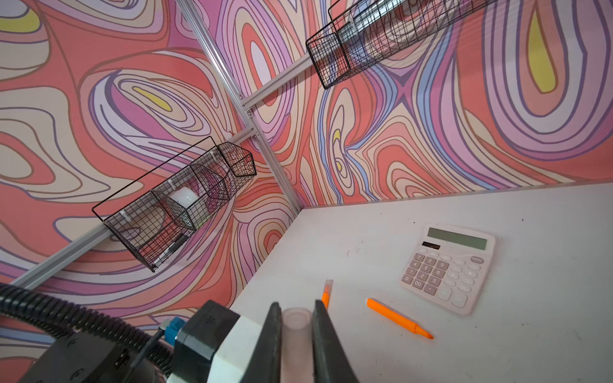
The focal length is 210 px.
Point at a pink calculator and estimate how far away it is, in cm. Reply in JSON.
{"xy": [445, 270], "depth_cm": 39.1}
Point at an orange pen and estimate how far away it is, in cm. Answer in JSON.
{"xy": [392, 315], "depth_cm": 38.3}
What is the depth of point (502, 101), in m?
0.444
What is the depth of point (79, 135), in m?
0.502
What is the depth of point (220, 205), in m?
0.612
